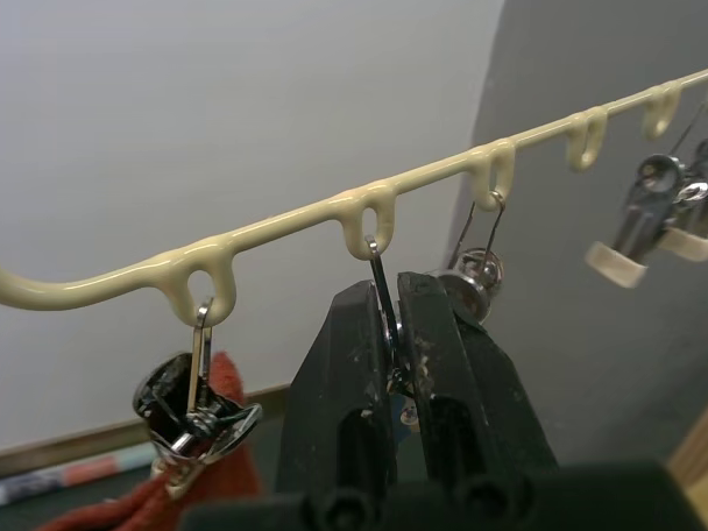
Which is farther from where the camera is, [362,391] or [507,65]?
[507,65]

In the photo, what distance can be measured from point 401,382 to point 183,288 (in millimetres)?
49

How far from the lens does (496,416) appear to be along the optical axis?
0.212 feet

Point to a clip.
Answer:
[383,321]

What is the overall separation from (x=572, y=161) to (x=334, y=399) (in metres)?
0.14

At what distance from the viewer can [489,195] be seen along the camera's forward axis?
131mm

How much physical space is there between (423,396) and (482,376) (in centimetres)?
1.0

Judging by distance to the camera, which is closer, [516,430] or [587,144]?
[516,430]

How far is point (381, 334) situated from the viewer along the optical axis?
0.267ft

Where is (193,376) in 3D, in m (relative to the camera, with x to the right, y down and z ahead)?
(-0.040, 0.028, 0.116)

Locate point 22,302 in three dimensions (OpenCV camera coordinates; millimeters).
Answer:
(-61, 7, 85)

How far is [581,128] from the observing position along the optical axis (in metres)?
0.14

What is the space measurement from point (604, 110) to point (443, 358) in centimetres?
12.2

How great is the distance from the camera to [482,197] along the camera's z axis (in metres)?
0.13

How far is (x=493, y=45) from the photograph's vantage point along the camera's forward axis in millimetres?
842

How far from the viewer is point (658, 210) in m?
0.18

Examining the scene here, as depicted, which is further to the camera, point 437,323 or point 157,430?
point 157,430

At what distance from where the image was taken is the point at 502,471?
0.06 m
